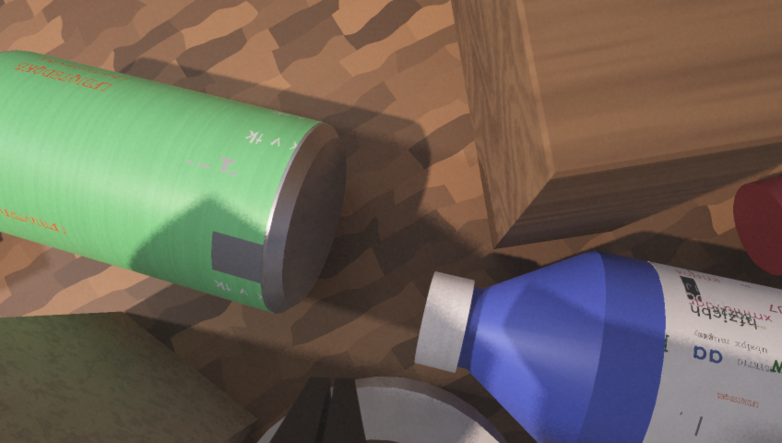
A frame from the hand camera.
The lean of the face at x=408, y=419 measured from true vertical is 90°.
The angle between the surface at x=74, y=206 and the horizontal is 30°.
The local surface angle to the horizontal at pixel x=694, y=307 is 37°.
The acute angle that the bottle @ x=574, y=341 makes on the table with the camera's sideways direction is 13°.
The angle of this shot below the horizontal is 80°.
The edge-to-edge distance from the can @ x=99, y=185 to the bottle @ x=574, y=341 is 43 mm.
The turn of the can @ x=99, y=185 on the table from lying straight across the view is 16°.
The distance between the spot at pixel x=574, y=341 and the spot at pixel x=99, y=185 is 143 mm.
